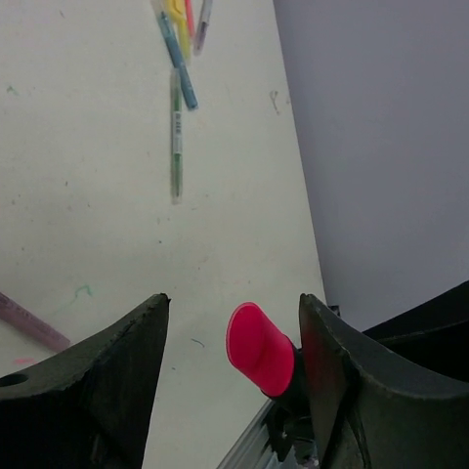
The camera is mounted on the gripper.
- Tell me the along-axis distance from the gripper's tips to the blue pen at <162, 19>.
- Around 0.368 m forward.
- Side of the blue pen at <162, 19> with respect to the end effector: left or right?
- Left!
